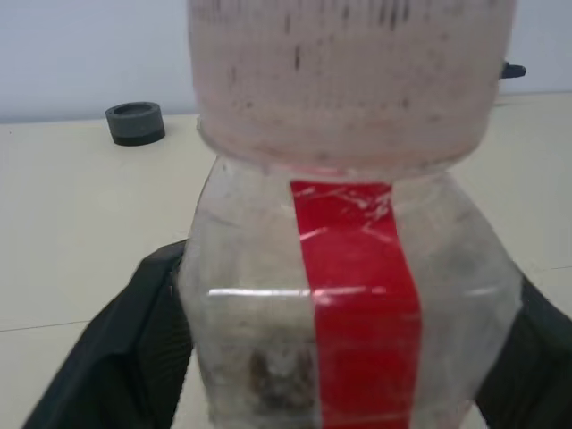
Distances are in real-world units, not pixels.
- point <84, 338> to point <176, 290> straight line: 2 centimeters
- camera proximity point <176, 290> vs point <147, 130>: point <176, 290>
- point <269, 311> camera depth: 6 centimeters
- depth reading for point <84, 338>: 6 centimeters
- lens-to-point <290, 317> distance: 6 centimeters
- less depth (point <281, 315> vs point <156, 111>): point <281, 315>
